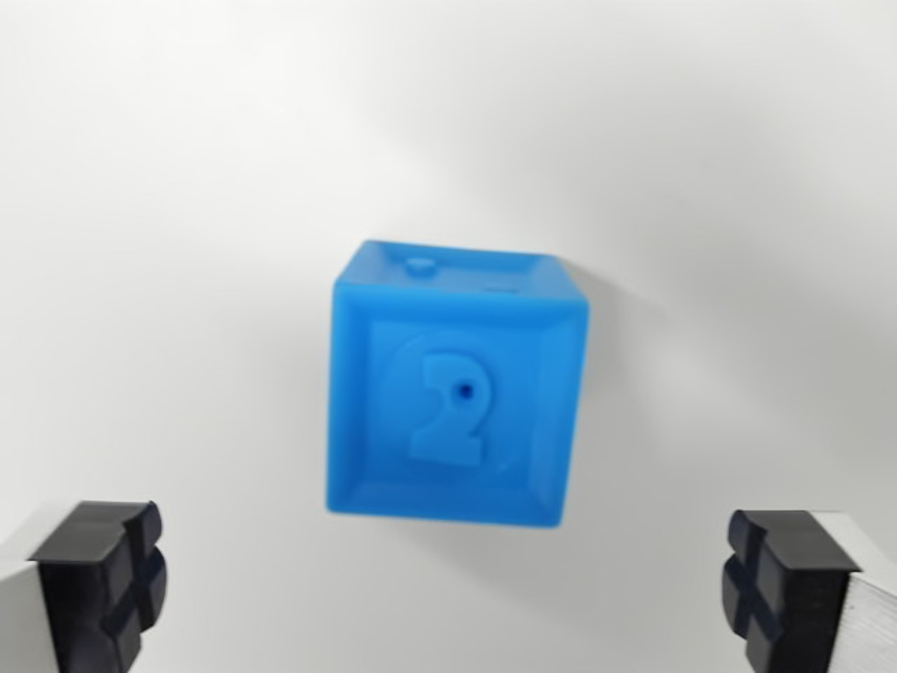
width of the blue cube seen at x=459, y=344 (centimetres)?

5.3 centimetres

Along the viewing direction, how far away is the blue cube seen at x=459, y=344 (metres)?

0.154 metres

